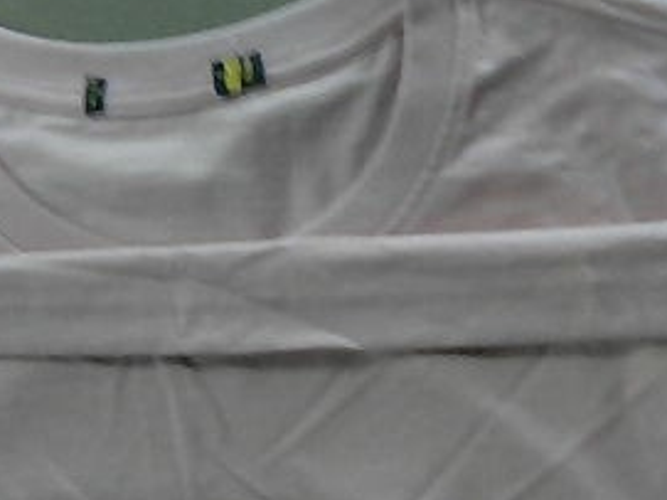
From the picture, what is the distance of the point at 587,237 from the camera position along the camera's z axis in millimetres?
341

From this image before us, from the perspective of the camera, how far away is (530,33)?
0.353m

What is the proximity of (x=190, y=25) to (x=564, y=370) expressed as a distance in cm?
16.6

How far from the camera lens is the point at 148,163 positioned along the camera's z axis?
376 mm

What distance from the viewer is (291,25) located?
0.371m

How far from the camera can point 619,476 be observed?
0.333 meters

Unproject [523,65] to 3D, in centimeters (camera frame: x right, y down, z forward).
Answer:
(5.9, -5.8, 35.3)

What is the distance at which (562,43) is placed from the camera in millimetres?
351

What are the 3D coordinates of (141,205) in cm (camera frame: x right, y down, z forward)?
(-6.3, -1.5, 37.5)

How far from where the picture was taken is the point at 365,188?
361 millimetres

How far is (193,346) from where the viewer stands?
36.6 centimetres

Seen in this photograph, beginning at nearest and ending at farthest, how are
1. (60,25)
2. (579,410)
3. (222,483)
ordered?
(579,410), (222,483), (60,25)

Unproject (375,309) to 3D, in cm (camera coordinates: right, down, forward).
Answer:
(1.3, 1.8, 35.5)

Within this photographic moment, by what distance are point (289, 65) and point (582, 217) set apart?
10.6cm

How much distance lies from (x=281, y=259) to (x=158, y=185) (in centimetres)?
4.9

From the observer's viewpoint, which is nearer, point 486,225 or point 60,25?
point 486,225

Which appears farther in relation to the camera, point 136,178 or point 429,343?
point 136,178

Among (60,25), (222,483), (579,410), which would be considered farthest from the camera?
(60,25)

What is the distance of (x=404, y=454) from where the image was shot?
0.348m

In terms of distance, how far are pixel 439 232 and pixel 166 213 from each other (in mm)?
90

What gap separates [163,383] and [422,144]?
11.3cm

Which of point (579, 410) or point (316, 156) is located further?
point (316, 156)

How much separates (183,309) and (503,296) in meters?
0.102
